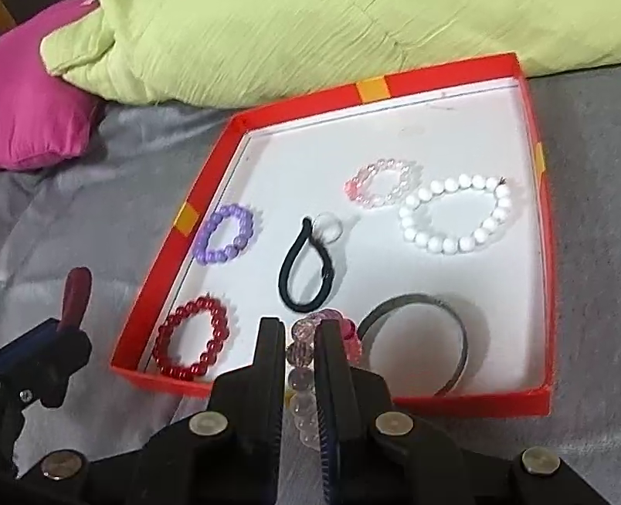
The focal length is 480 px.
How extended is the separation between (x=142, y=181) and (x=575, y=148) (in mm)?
447

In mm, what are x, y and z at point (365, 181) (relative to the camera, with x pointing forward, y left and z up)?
(335, -40, 50)

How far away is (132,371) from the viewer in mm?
281

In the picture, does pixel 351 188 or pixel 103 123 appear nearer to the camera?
pixel 351 188

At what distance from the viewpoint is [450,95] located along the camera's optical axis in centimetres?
35.7

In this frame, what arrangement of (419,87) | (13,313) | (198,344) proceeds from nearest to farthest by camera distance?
(198,344)
(419,87)
(13,313)

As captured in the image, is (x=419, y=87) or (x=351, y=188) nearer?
(x=351, y=188)

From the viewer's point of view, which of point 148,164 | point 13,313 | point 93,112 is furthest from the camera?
point 93,112

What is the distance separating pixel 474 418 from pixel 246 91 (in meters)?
0.370

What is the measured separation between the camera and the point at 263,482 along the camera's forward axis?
7.6 centimetres

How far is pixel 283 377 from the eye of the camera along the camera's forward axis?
0.104 m

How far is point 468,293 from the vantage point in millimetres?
244

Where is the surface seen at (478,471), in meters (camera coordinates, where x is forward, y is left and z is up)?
(0.077, -0.031, -0.041)

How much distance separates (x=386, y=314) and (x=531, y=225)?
9.8 cm

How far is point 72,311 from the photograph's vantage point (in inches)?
7.11

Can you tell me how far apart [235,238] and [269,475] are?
0.281m

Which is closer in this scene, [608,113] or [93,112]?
[608,113]

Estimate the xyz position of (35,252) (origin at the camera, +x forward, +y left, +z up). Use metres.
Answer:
(0.529, 0.346, -0.007)

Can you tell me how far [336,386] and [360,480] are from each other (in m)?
0.025

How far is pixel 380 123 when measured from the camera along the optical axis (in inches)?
14.65

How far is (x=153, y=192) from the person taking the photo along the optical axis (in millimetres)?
487

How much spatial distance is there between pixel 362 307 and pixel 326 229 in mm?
74

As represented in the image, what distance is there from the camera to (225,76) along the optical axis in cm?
43.9
